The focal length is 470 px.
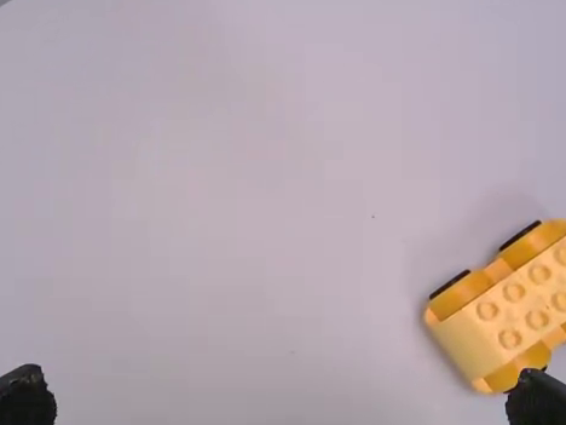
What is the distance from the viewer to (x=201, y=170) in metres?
0.314

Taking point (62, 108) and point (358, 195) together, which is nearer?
point (358, 195)

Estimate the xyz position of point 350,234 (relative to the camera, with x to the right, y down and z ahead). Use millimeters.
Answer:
(40, 13, 286)

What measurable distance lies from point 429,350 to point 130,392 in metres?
0.175

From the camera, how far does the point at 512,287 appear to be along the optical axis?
0.229 meters

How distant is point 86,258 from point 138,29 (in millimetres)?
179

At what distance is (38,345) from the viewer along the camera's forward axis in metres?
0.291

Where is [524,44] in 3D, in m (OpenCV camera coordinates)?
(0.158, -0.110, 0.311)

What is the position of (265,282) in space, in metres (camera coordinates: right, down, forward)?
(-0.011, 0.042, 0.284)

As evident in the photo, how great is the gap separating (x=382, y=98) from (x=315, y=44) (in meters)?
0.064

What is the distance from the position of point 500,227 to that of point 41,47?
0.357m

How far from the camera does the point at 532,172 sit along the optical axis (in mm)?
283

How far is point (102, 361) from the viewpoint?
0.283 metres

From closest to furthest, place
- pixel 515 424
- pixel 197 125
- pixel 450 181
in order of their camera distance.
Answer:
pixel 515 424
pixel 450 181
pixel 197 125

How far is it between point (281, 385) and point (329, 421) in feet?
0.107

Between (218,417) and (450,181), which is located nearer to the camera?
(218,417)

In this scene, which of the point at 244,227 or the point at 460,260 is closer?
the point at 460,260

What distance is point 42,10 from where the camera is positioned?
1.249ft

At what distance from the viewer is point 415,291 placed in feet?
0.889

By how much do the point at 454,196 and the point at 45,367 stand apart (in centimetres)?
27.1

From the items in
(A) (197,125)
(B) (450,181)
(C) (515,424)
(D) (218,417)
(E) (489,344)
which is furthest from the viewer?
(A) (197,125)

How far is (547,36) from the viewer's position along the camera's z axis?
1.018 ft

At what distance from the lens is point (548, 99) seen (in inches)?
11.67
